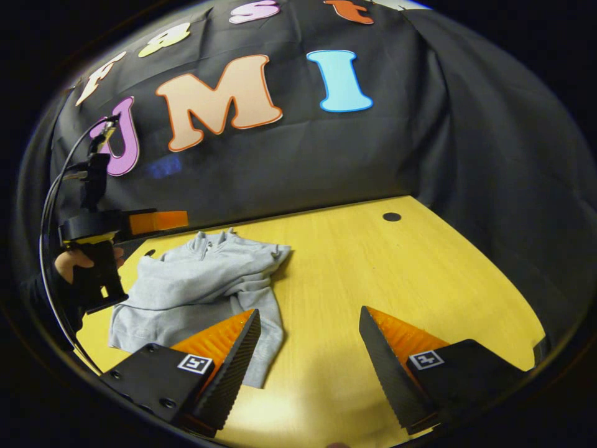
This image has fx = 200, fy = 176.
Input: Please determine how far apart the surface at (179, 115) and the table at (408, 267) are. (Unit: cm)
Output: 77.0 centimeters
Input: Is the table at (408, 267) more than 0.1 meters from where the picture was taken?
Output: Yep
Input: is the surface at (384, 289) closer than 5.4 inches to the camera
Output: Nope
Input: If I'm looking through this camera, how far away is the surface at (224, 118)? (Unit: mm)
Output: 491 millimeters
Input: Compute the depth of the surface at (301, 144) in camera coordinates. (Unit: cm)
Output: 55.8 centimeters
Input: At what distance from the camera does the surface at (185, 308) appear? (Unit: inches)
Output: 12.6 inches
